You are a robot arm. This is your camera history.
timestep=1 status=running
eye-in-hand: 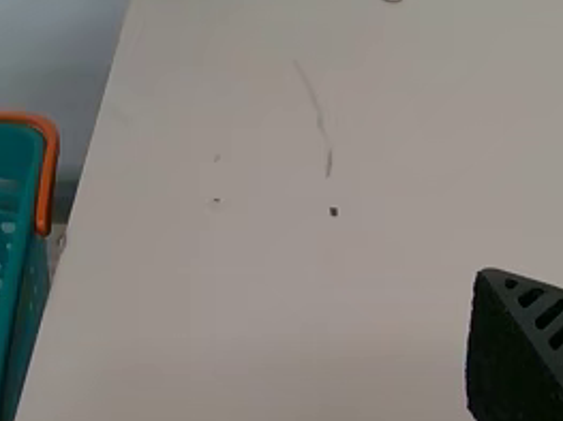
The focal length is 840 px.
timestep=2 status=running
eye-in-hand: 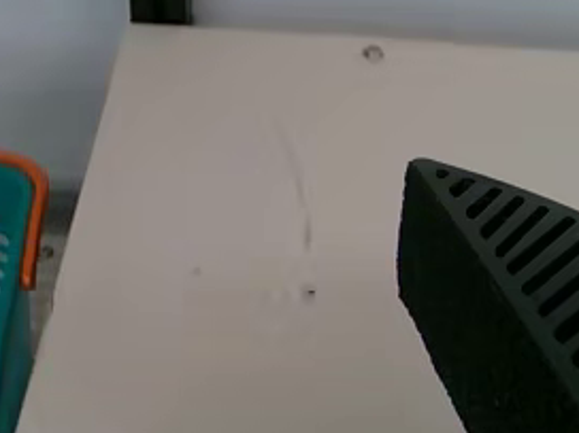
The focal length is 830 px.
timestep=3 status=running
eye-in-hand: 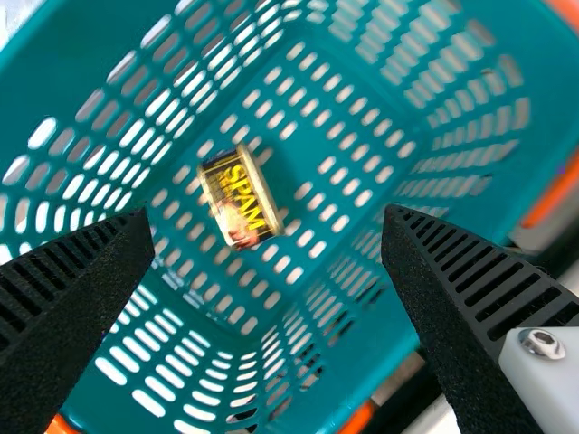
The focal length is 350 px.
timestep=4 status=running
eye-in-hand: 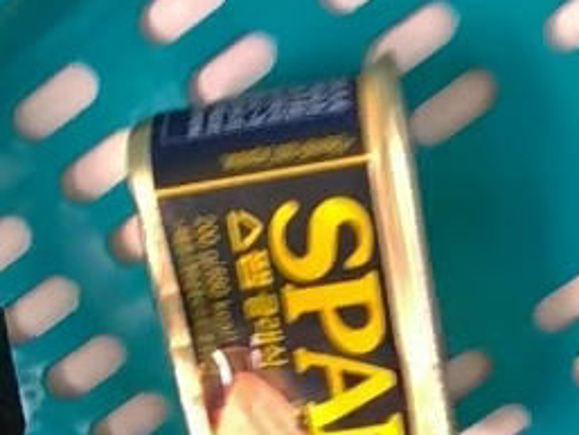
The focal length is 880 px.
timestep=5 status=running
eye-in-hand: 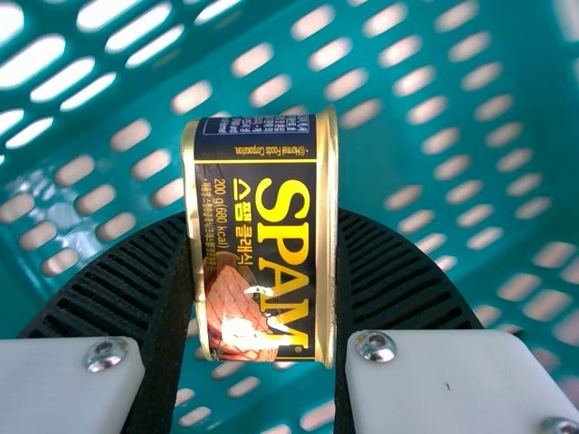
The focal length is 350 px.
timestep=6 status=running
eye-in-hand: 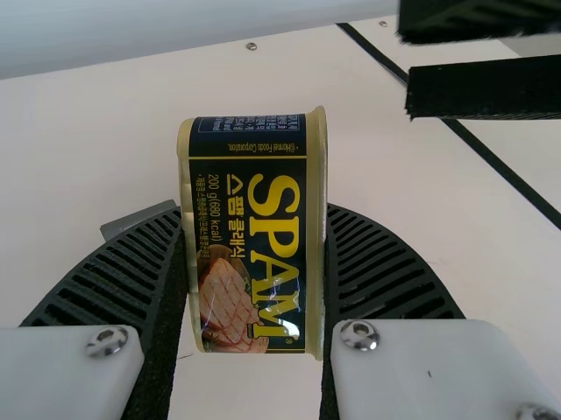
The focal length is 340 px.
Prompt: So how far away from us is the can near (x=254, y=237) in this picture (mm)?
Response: 111 mm

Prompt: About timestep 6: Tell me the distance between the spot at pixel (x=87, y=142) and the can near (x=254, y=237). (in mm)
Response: 268 mm

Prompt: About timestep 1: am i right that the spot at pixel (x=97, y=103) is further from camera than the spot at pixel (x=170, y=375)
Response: Yes

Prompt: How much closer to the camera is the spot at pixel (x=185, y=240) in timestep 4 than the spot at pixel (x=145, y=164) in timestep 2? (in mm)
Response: 312 mm

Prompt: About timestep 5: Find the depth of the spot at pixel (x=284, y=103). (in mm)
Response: 192 mm

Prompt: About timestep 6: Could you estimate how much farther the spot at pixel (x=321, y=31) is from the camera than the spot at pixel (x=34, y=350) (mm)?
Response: 431 mm

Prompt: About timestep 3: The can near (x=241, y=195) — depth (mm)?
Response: 327 mm

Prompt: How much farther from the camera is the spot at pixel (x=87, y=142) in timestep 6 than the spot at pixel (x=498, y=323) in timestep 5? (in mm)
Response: 111 mm

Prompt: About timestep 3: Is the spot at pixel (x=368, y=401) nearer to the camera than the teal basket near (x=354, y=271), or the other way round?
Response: The spot at pixel (x=368, y=401)

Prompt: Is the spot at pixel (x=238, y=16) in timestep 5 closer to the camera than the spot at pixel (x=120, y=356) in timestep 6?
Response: No

